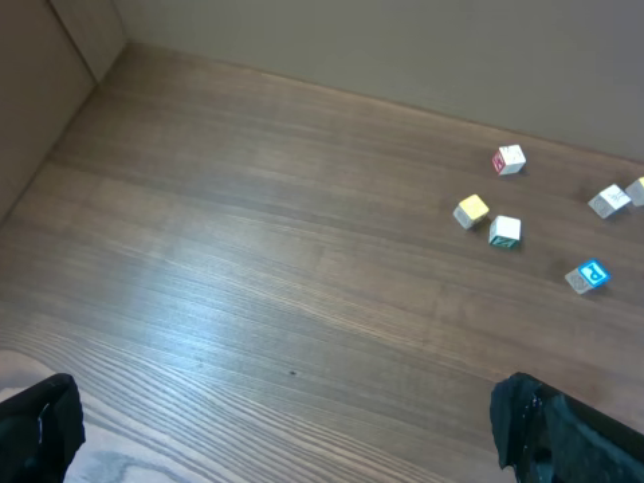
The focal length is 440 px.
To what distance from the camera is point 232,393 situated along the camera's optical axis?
1.726 feet

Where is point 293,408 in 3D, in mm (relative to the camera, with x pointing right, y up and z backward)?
(-35, -200, -520)

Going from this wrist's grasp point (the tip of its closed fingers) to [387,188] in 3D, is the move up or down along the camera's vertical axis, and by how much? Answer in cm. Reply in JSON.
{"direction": "up", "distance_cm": 11.2}

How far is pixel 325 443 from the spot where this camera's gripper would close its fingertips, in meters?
0.457

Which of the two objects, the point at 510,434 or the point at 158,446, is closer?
the point at 510,434

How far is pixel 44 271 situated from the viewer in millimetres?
589

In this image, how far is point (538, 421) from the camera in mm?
86

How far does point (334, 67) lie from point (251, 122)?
0.158 metres

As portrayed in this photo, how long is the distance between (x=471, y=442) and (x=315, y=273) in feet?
0.900

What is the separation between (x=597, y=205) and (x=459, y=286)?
233 mm

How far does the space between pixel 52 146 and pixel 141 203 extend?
19.8cm

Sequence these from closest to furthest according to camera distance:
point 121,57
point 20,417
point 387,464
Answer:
point 20,417
point 387,464
point 121,57

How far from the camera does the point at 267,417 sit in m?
0.515

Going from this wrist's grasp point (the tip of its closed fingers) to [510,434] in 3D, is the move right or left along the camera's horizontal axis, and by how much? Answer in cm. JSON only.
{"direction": "right", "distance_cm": 4.8}

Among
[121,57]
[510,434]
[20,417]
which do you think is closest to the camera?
[20,417]

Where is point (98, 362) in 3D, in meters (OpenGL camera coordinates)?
(-0.286, -0.155, -0.538)

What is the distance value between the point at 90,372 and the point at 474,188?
1.915ft

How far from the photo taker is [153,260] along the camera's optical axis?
0.598m

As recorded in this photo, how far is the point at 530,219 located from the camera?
63.2 cm

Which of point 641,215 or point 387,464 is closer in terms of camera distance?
point 387,464

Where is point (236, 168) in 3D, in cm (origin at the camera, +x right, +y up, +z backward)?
(-13.2, 11.3, -66.6)

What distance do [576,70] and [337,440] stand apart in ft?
1.799

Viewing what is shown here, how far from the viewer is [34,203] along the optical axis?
2.090 ft

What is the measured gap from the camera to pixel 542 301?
1.907ft

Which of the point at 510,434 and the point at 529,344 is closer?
the point at 510,434

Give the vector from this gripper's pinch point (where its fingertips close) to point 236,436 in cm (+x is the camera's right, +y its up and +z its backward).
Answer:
(-9.4, -19.6, -41.1)

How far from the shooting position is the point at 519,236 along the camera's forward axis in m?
0.619
